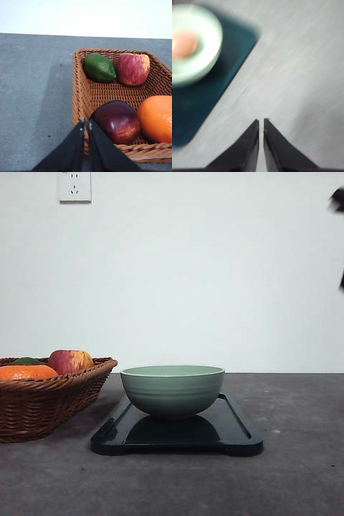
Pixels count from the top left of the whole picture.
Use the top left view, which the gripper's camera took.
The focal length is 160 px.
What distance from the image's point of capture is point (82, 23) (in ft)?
2.19

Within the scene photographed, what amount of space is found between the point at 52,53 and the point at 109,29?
29.7 centimetres

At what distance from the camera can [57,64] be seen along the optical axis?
0.46 meters

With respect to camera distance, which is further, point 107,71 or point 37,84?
point 37,84

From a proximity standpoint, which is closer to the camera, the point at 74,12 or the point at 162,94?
the point at 162,94

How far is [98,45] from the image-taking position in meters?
0.61

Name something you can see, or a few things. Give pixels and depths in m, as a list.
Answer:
- orange [167, 118]: 0.206 m
- dark red fruit [117, 121]: 0.197 m
- red-yellow apple [133, 68]: 0.329 m

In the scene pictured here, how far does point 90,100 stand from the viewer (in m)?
0.32

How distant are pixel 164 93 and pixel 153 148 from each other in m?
0.17

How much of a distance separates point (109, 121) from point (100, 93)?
143mm

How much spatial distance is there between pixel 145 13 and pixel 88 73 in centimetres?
46.4

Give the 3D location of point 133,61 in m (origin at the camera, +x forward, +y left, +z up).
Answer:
(0.328, -0.097, 0.050)

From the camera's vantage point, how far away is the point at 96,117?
0.21 m

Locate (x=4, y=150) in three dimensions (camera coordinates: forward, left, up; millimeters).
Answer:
(229, 113, -89)

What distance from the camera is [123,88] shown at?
1.180 ft

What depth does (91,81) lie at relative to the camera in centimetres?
37.6

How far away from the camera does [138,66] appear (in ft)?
1.08

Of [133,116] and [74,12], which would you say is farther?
[74,12]
